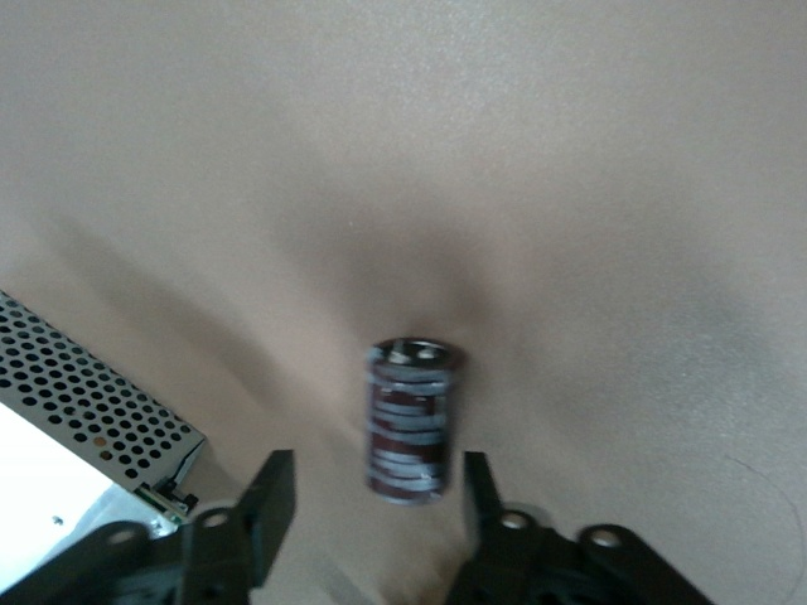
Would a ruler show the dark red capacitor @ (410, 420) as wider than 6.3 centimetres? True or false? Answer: False.
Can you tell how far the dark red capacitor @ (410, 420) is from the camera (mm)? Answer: About 148 millimetres.
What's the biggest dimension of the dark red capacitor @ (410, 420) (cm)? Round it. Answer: About 5 centimetres.
